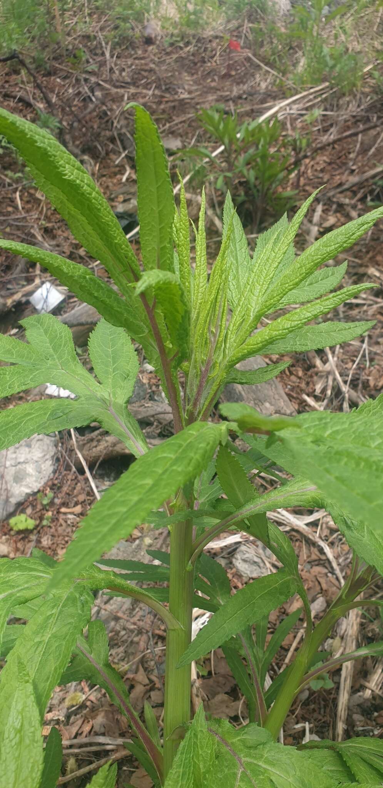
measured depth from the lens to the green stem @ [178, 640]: 40 cm.
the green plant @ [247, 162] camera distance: 123 cm.
